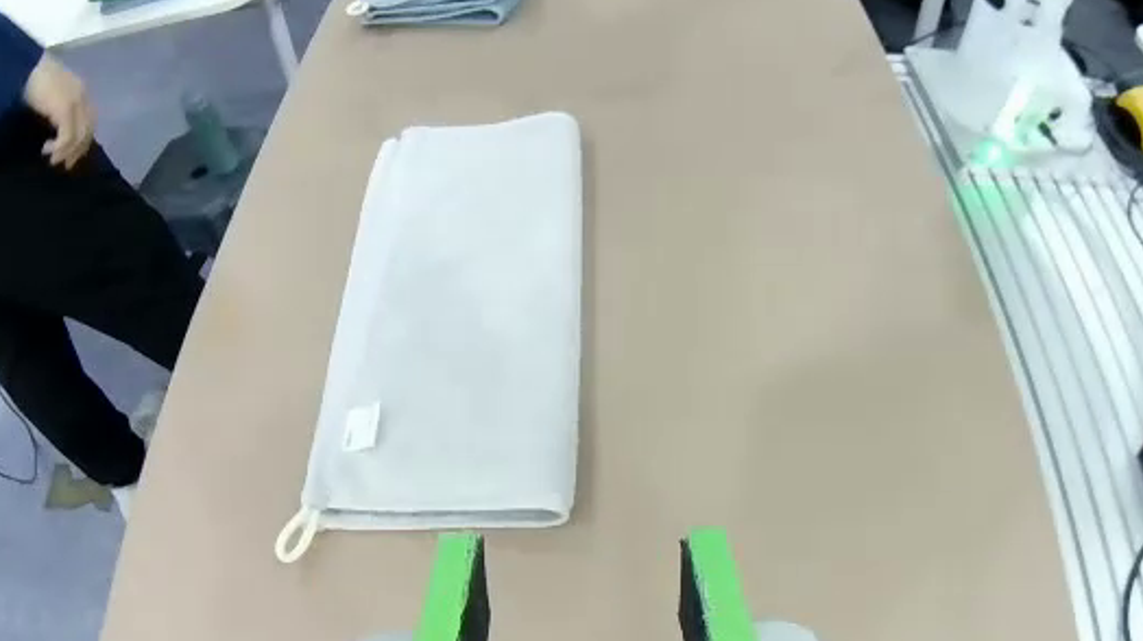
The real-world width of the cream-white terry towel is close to 17cm.
